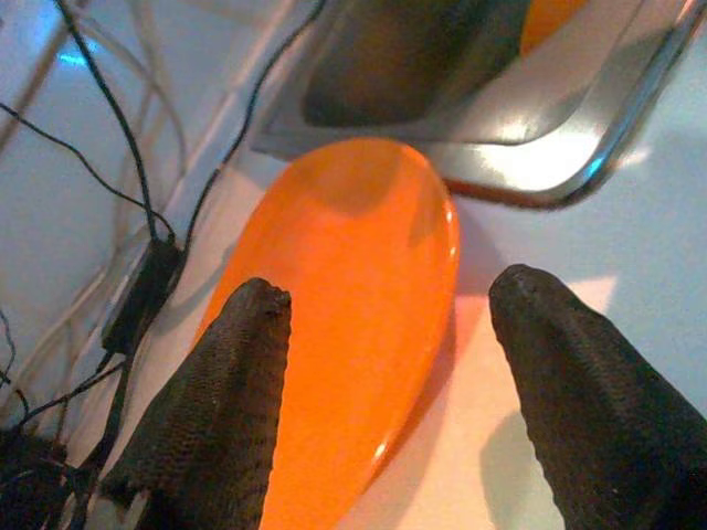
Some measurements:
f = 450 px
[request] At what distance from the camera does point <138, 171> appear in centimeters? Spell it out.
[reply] Forty-five centimetres
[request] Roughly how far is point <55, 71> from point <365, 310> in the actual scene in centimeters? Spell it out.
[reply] Forty-three centimetres
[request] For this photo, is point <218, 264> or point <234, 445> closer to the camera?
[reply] Point <234, 445>
